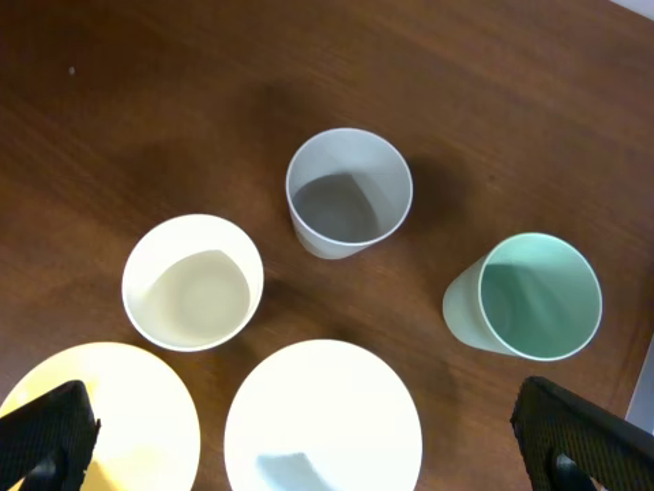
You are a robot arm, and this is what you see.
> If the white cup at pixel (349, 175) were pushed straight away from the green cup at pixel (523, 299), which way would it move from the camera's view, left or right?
left
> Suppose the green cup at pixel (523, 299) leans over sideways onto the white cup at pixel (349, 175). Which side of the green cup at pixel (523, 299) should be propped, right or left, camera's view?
left
